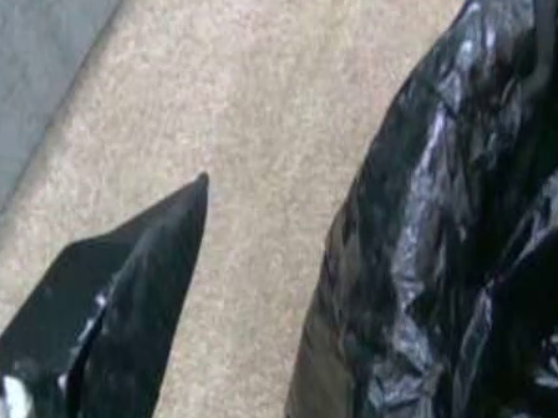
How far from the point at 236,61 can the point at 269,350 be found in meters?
0.162

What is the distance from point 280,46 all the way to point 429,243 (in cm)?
36.5

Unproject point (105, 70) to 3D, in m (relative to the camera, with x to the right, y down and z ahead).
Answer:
(-0.121, -0.074, 0.458)

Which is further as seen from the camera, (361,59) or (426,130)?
(361,59)

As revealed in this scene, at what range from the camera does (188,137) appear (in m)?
0.433

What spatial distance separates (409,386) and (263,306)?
0.300 metres

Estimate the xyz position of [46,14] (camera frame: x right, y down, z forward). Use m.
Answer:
(-0.137, -0.088, 0.391)

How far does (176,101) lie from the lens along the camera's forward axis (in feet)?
1.455

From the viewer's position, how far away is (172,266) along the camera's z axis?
0.390 feet

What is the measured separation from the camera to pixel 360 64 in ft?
1.425

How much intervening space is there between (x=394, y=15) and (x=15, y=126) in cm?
25.6

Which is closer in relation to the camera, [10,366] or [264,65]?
[10,366]

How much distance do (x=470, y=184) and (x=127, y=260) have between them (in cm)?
5.8

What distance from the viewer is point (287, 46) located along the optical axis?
44.7cm

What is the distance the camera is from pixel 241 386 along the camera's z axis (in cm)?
37.5

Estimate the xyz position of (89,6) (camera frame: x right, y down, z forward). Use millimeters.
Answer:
(-123, -100, 426)

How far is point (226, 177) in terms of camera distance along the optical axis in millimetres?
421

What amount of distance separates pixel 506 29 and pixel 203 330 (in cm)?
30.9

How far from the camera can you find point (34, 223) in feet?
1.382

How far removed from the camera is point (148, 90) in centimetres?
44.9
